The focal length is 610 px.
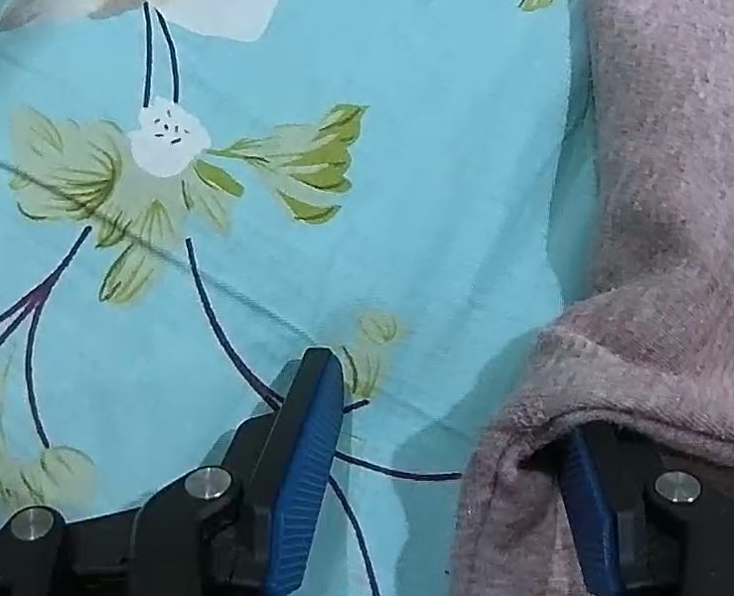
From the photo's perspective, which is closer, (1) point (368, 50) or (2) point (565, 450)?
(2) point (565, 450)

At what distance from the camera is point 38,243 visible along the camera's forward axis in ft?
0.375

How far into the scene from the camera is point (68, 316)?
0.111 meters

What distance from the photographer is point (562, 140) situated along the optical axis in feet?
0.480

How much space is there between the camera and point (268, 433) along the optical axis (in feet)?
0.312

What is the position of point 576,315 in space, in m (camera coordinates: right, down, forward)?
(0.040, 0.004, 0.113)

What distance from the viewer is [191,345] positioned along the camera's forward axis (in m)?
0.114

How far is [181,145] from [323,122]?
1.31 inches

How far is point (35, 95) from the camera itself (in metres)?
0.126

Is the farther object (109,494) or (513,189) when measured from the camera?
(513,189)

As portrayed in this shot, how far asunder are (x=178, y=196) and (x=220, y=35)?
0.047m

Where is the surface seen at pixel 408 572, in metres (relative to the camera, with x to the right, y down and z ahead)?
(0.006, 0.051, 0.106)

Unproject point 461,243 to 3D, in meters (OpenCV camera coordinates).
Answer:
(0.020, -0.012, 0.132)

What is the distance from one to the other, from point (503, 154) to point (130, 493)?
0.111m

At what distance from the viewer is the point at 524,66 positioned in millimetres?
152

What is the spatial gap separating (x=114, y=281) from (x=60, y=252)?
14mm

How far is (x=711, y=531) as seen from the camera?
67mm

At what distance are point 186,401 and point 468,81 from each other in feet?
0.335

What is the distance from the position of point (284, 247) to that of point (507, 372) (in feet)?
0.171

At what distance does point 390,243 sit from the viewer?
129mm

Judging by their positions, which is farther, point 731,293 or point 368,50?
point 368,50
